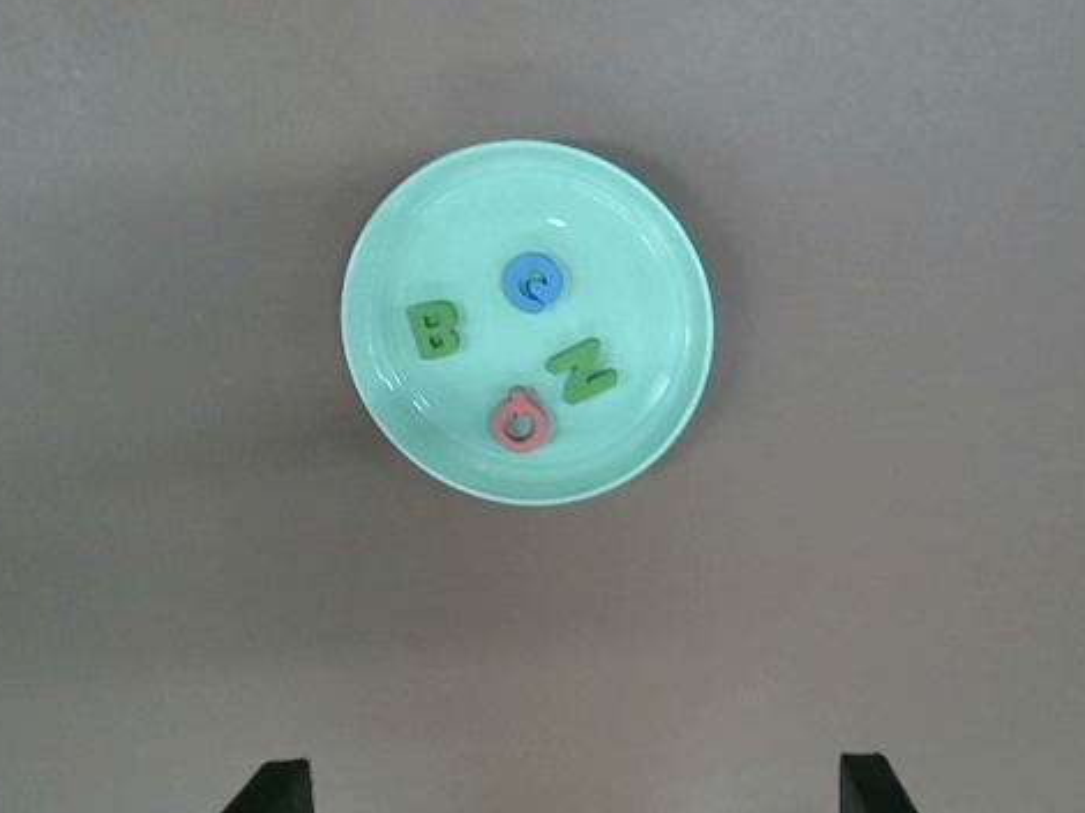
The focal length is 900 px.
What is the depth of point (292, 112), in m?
0.464
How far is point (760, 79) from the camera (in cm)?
45.6
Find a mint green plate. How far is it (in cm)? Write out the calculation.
Pixel: (442, 340)
Edges: (342, 323), (712, 323)
Size in the image = 712 − 342 = 370 px
Actual size ≈ 19.8 cm
Depth = focal length × actual size / size in the image = 900 × 19.8 / 370 = 48.2 cm
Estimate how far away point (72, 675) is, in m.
0.591
